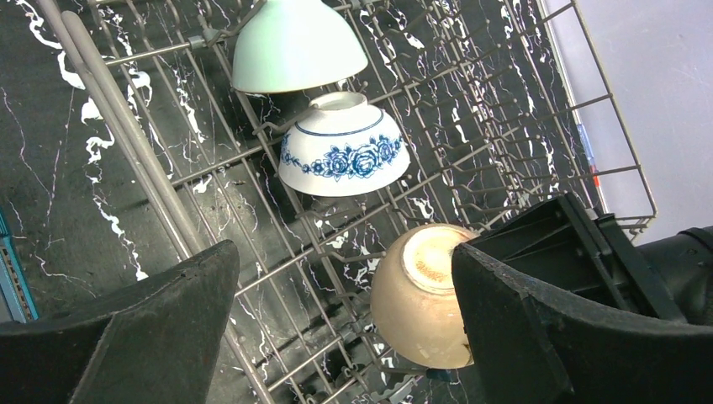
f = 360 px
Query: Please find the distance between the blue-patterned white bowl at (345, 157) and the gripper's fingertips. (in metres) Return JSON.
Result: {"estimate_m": 0.137}
